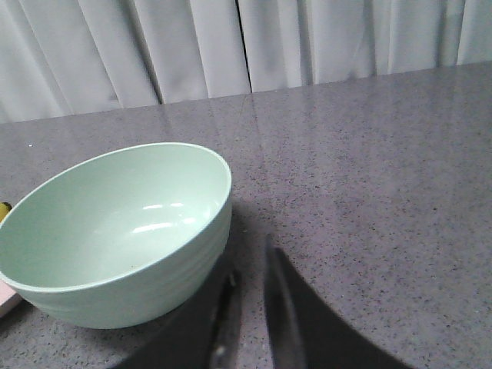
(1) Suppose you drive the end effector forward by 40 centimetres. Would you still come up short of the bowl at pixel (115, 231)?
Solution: no
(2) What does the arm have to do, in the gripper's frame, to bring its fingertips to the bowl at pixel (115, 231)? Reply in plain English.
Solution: Move 14.2 centimetres to the left, 12.8 centimetres down and 26.1 centimetres forward.
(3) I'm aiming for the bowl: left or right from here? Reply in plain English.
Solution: Measured against the claw, the bowl lies left.
